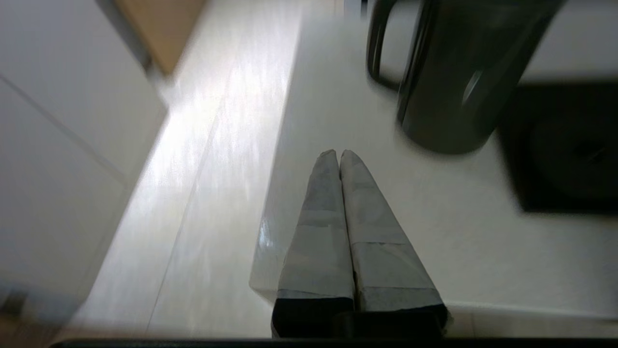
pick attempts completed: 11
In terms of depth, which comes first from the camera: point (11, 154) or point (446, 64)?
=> Point (446, 64).
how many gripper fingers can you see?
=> two fingers
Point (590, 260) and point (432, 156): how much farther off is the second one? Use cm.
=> 10.2cm.
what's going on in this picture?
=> a gripper with tape-wrapped fingers is over a white counter with a dark, mug-like container with a handle and a black rectangular object on it, with a pale floor off to the left.
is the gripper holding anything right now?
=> no, there's nothing held in the gripper.
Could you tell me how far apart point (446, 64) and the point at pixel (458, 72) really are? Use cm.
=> 1.7cm.
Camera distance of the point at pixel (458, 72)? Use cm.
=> 34.6cm.
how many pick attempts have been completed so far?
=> 11 pick attempts have been completed.
